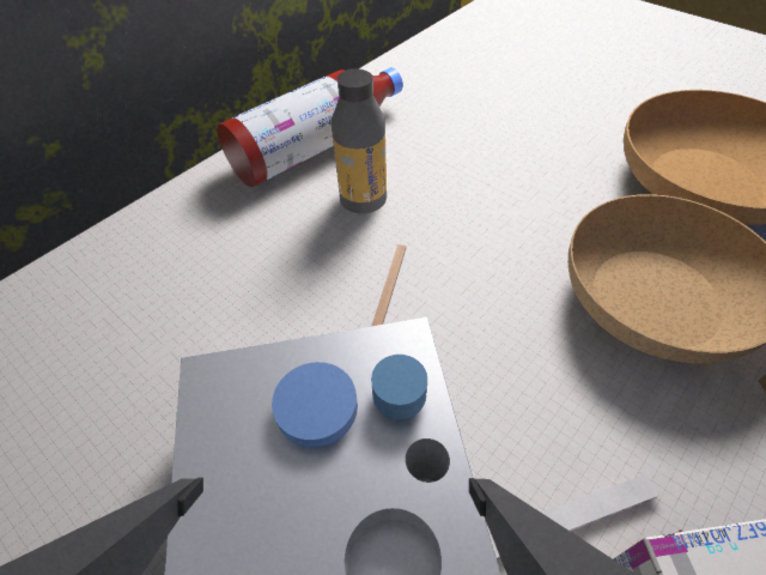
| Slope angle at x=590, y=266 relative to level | 30° |
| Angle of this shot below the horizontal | 51° |
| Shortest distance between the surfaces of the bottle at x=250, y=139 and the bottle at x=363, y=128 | 45 mm |
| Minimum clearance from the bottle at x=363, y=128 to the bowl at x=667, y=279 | 181 mm |
